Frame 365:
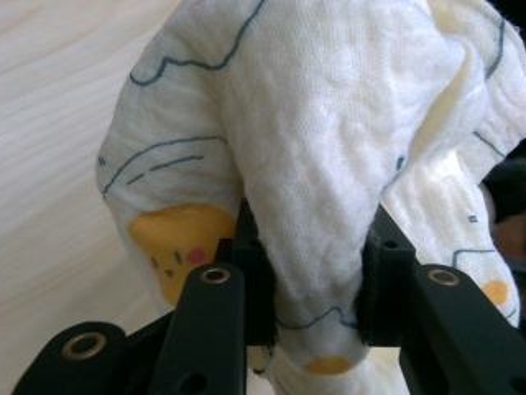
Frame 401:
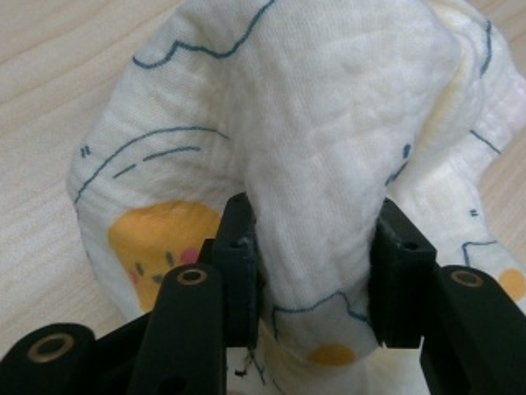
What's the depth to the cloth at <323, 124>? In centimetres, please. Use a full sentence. The range from the camera to the cloth at <323, 124> is 7.7 cm.
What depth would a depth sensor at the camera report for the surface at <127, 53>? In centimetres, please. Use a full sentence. The picture puts the surface at <127, 53> at a depth of 14.4 cm.
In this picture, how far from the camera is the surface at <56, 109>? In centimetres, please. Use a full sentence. The surface at <56, 109> appears at a camera distance of 13.5 cm.
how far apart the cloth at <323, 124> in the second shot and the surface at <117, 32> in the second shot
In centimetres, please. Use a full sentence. As the crow flies, the cloth at <323, 124> in the second shot to the surface at <117, 32> in the second shot is 11.1 cm.
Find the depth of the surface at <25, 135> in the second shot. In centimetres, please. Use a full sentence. The distance from the camera to the surface at <25, 135> in the second shot comes out to 13.2 cm.
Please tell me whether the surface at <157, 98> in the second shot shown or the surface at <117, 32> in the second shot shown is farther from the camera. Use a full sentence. Out of the surface at <157, 98> in the second shot shown and the surface at <117, 32> in the second shot shown, the one further from the camera is the surface at <117, 32> in the second shot shown.
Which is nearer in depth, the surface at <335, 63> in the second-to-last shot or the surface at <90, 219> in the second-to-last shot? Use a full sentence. Of the surface at <335, 63> in the second-to-last shot and the surface at <90, 219> in the second-to-last shot, the one in front from the camera's view is the surface at <335, 63> in the second-to-last shot.
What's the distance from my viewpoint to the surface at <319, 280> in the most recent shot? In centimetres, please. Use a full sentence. From where the picture was taken, the surface at <319, 280> in the most recent shot is about 7.9 cm away.
